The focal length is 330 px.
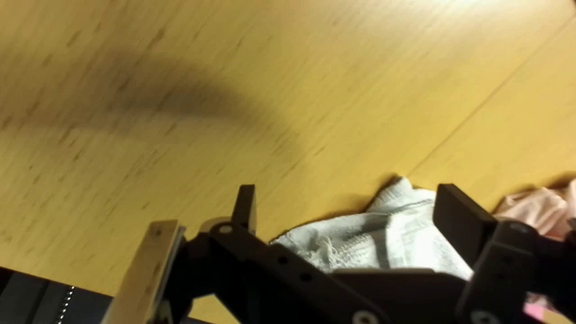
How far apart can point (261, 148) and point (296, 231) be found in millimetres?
100

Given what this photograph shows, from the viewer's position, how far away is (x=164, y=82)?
0.227 meters

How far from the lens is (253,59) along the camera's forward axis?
23.1 centimetres

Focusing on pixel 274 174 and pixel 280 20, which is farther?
pixel 274 174

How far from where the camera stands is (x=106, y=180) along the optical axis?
0.256m

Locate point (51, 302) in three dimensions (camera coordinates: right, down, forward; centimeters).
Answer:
(-22.4, 13.0, 31.1)

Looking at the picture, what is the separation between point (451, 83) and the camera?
276 mm

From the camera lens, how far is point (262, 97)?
0.813 ft

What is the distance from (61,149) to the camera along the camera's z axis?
236mm

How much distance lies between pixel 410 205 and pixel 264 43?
8.24 inches

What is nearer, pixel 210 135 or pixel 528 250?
pixel 528 250

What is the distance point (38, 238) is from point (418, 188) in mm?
342

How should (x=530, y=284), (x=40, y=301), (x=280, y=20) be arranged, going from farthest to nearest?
(x=40, y=301) → (x=280, y=20) → (x=530, y=284)

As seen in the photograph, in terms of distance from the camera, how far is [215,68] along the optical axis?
230 mm

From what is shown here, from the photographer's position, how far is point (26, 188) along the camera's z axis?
24.6cm

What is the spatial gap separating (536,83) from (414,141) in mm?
118

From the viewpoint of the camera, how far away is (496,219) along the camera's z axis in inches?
5.17

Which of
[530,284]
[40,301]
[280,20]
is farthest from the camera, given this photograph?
[40,301]

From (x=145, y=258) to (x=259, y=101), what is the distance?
0.169m

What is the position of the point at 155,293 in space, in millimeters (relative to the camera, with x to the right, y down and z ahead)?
(-35, 34, 86)

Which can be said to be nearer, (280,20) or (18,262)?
(280,20)

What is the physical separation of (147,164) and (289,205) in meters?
0.128

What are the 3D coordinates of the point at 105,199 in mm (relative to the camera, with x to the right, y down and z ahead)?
(-147, 28, 264)
